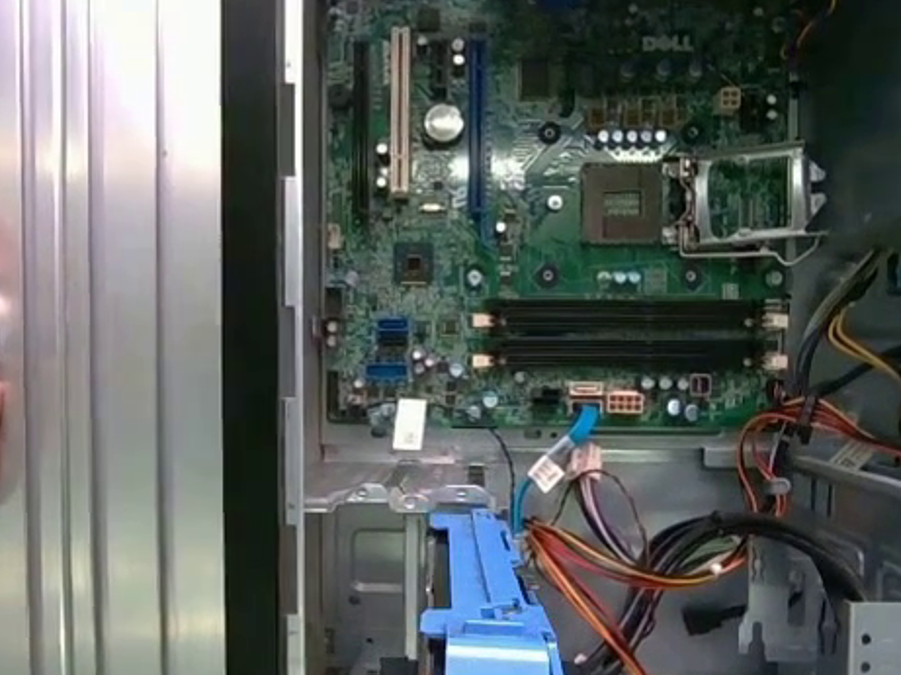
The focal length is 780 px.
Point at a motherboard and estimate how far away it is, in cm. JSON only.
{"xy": [571, 202], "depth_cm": 40.7}
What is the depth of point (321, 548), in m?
0.43
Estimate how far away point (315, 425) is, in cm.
40.4
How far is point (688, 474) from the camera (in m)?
0.42
